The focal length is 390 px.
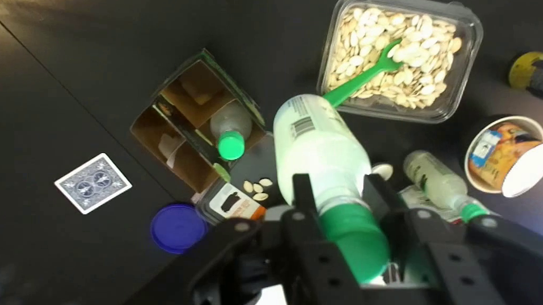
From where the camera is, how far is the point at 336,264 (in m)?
0.095

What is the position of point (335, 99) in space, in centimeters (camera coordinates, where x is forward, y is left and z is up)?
(45.5, -7.5, 6.2)

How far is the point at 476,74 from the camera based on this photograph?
546 millimetres

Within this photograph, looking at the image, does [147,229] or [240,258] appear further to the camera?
[147,229]

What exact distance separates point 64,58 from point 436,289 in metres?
0.523

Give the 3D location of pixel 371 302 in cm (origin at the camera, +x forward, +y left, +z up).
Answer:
(9.0, -2.3, -3.5)

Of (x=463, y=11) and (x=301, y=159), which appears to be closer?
(x=301, y=159)

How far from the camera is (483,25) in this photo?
0.519 meters

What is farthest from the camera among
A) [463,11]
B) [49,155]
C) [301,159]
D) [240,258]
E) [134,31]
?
[49,155]

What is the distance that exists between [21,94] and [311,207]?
1.673 feet

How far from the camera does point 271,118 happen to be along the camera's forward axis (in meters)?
0.546

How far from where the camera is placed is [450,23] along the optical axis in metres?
0.468

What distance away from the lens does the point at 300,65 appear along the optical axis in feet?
1.702

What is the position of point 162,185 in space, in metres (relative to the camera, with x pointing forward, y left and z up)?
(0.573, 0.162, -0.049)

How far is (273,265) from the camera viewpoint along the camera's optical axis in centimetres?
12.0

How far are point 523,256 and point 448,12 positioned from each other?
1.381ft

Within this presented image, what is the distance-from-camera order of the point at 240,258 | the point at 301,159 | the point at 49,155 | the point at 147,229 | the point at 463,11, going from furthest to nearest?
the point at 147,229
the point at 49,155
the point at 463,11
the point at 301,159
the point at 240,258

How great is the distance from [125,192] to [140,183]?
0.092 feet

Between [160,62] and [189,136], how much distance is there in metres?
0.168

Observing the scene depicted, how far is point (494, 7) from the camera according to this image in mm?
511

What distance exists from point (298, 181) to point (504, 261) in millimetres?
75

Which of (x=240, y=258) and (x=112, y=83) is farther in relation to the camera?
(x=112, y=83)

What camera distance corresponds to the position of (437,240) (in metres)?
0.111
